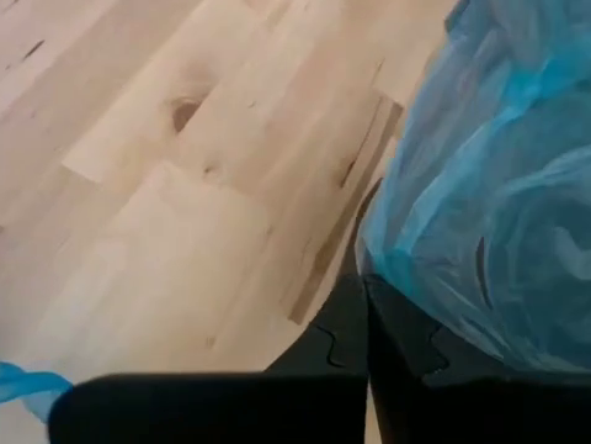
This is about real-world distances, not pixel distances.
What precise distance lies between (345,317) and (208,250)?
191 mm

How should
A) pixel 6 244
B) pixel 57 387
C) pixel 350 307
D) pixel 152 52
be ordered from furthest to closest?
1. pixel 152 52
2. pixel 6 244
3. pixel 57 387
4. pixel 350 307

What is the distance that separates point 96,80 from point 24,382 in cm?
18.7

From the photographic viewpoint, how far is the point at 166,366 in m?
0.233

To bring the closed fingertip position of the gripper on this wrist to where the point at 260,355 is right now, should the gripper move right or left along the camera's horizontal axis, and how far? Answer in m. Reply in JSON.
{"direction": "left", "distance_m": 0.041}

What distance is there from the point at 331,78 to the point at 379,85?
43 millimetres

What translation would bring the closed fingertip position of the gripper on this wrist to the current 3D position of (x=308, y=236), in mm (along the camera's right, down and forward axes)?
(-10, -10, 169)

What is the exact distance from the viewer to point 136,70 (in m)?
0.278

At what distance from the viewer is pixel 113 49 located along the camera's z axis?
0.279m

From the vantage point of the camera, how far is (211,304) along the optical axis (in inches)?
9.79

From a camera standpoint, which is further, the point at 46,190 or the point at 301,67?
the point at 301,67

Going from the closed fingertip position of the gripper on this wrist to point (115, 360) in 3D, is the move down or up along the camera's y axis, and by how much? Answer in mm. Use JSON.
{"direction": "down", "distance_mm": 57}

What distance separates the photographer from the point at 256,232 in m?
0.268

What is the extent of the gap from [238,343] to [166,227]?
0.275 ft

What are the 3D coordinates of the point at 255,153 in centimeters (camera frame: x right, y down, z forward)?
(-2.7, -4.8, 28.4)

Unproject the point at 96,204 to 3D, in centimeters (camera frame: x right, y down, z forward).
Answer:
(-11.8, -1.1, 24.9)

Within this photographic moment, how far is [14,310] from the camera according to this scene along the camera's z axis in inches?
8.82

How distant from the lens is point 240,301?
254mm

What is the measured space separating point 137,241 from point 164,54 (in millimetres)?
134

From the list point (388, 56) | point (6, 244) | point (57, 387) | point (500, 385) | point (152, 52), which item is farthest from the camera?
point (388, 56)

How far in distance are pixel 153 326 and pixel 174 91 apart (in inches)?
6.12

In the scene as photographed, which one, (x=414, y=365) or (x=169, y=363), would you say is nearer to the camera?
(x=414, y=365)

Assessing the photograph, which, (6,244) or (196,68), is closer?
(6,244)

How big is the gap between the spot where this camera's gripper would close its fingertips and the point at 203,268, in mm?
164

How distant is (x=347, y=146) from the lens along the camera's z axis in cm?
30.5

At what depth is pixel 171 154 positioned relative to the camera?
0.881ft

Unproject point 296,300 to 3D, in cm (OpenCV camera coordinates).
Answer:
(0.1, 5.1, 26.2)
